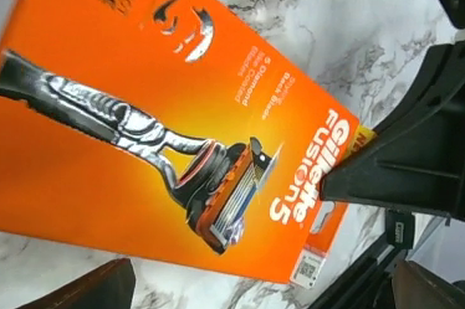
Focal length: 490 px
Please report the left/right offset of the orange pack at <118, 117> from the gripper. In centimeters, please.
left by 4.8 cm

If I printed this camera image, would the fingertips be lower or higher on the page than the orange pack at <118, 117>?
lower

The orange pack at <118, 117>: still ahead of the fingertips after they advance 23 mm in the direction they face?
yes

